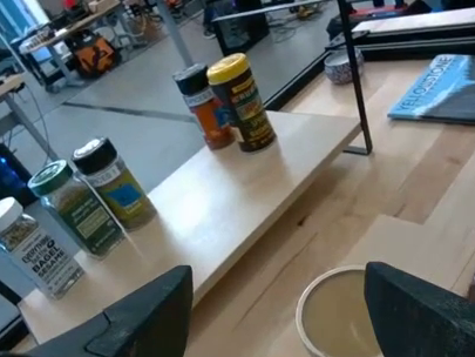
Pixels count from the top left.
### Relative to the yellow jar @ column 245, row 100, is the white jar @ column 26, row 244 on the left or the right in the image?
Left

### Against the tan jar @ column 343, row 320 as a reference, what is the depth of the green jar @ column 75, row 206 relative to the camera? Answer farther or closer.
Farther

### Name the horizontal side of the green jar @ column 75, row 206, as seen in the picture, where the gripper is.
Right

